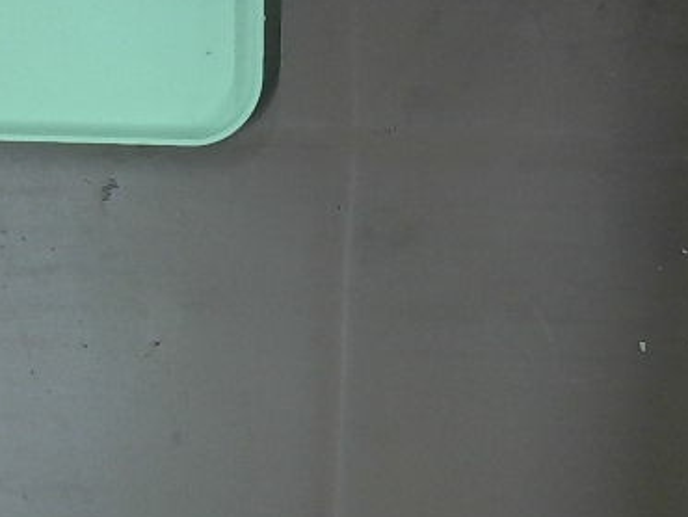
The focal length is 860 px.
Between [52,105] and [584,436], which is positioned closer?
[52,105]

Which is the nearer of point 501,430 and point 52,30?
point 52,30

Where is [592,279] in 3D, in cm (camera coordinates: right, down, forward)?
(12.6, 1.1, 44.5)

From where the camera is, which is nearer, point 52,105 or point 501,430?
point 52,105

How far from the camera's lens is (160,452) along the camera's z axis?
0.45 m

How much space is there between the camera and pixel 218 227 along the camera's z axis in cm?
43.3

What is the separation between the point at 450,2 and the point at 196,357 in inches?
8.54

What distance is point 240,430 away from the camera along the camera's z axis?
449mm

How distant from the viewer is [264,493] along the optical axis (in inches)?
17.90

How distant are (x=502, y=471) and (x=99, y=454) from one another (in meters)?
0.21

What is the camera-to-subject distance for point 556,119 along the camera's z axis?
0.43m

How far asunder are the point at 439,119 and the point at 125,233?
16.6cm

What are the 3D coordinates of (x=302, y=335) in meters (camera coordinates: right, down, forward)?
(-0.022, 0.040, 0.443)

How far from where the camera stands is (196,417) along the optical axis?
44.7 cm

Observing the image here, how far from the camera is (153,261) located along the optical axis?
0.43m

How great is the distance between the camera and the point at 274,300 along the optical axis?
0.44 meters

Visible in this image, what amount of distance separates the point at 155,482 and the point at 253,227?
5.76 inches

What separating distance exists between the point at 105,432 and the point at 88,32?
0.663 ft

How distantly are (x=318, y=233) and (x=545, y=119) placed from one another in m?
0.12

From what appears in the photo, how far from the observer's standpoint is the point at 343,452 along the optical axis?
1.486 feet

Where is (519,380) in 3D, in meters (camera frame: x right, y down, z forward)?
(0.091, 0.064, 0.451)
